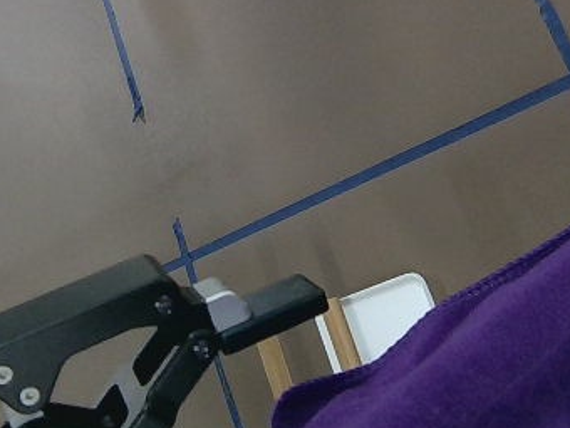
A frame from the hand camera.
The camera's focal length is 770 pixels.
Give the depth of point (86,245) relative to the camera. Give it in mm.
Its depth is about 856 millimeters.

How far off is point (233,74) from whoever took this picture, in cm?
72.3 centimeters or so.

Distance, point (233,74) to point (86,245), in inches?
About 10.8 inches apart.

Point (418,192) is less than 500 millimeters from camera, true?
No

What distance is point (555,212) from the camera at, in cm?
It's roughly 56.4 centimeters from the lens.

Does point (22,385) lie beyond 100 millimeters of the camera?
Yes

